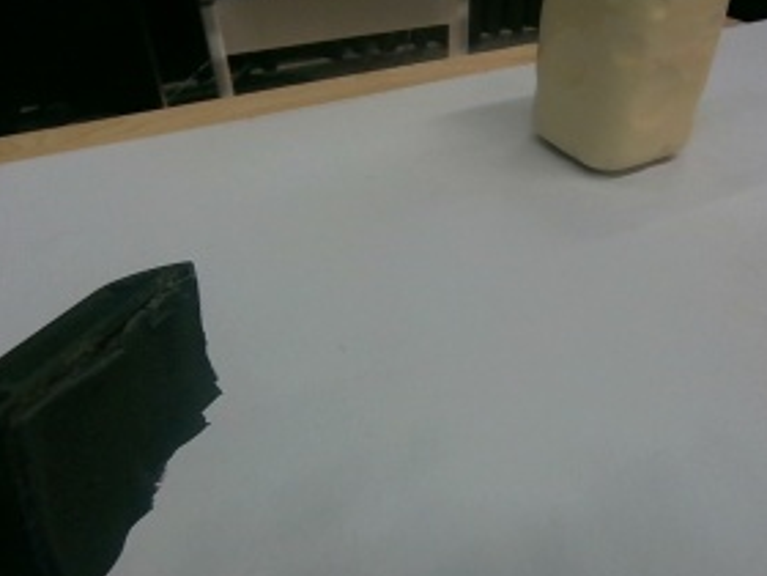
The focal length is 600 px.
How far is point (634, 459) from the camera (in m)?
0.208
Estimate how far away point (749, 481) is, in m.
0.201
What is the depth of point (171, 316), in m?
0.076
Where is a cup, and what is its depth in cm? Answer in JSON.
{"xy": [636, 1], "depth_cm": 29.9}
